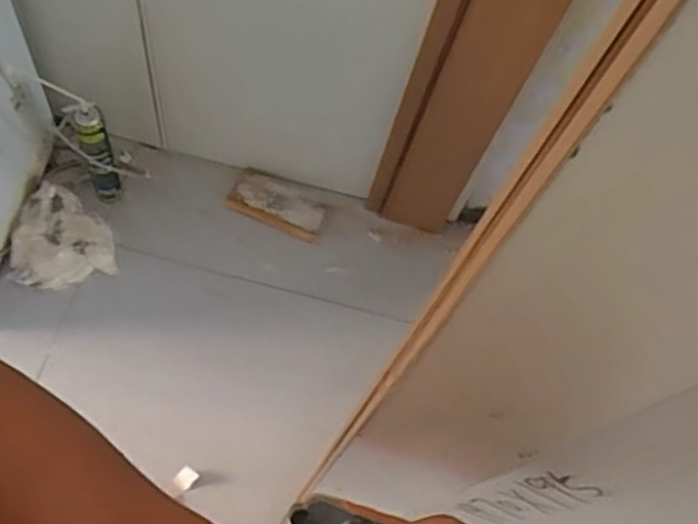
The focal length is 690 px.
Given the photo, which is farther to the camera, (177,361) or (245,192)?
(245,192)

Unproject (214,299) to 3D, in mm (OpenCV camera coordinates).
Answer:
(-320, 90, 1626)

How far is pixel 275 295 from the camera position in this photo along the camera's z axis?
5.374 feet

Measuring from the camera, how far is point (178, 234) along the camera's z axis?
1704mm

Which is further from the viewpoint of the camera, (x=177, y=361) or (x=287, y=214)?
(x=287, y=214)

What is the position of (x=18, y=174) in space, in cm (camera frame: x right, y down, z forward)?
(-74.2, -19.6, 152.0)

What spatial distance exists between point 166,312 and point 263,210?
0.351 metres

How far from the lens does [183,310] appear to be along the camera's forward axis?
1600 mm

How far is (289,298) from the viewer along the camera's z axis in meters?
1.626

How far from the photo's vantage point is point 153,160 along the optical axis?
1.800m

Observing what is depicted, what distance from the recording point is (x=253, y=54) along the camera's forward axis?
1567 millimetres

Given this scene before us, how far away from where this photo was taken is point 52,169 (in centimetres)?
174.2

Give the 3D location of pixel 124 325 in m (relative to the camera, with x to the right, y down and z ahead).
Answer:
(-0.516, 0.146, 1.559)

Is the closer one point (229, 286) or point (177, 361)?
point (177, 361)

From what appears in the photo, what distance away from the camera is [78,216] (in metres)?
1.619

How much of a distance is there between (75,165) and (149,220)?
24.5cm

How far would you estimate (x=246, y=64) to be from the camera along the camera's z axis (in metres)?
1.596

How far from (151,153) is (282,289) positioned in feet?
1.725

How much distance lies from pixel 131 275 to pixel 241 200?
325mm

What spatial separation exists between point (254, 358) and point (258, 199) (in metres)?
0.440

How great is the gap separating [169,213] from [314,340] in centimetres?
52.0
